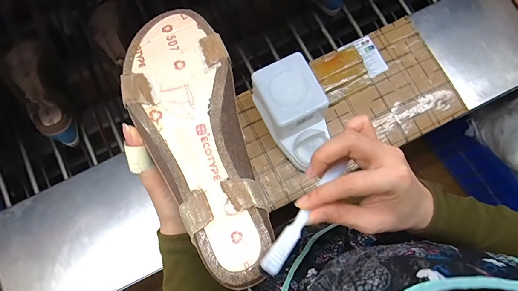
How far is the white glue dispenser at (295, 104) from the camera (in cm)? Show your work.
Endpoints: (253, 73), (305, 172)
Physical span ≈ 19.9 cm
Span in the image = sqrt((305 - 253)^2 + (172 - 73)^2) = 112 px
Focal length ≈ 320 px
Depth = focal length * physical span / span in the image = 320 * 19.9 / 112 = 56.9 cm
